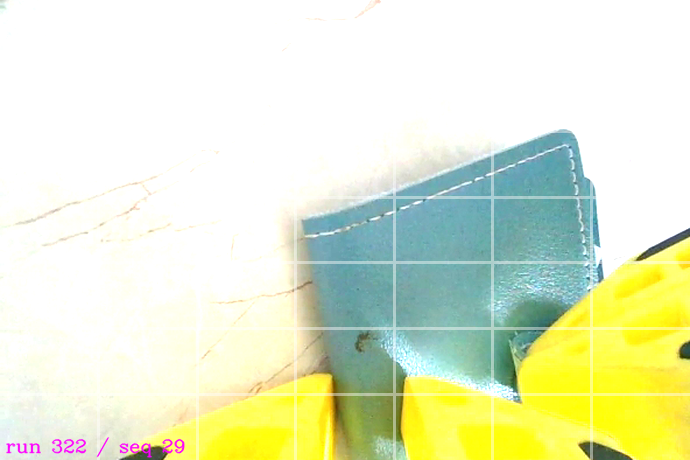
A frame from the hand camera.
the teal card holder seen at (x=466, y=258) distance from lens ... 9.3 centimeters
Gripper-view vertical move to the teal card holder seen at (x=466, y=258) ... Up
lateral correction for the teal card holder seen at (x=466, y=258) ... Right
